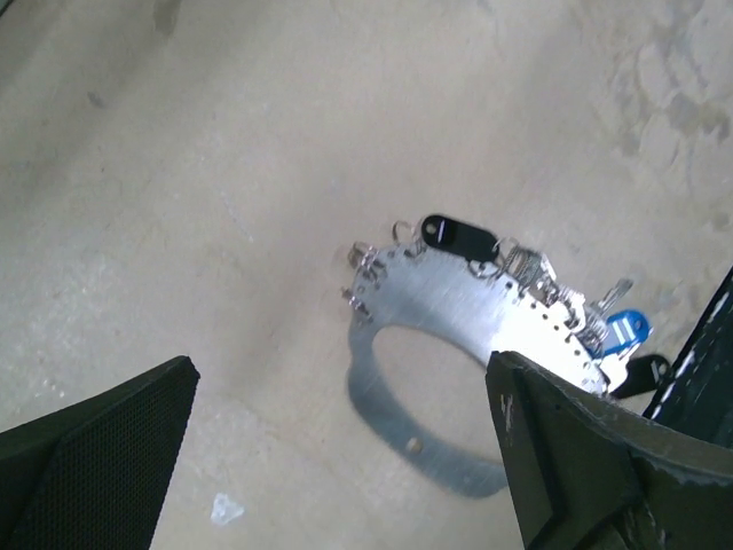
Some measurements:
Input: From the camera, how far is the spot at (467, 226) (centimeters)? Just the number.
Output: 29.3
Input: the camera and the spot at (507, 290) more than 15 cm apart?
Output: Yes.
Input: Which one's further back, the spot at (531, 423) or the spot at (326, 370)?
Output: spot at (326, 370)
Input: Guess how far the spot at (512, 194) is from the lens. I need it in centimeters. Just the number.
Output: 30.0
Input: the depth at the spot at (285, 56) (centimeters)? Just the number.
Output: 28.7
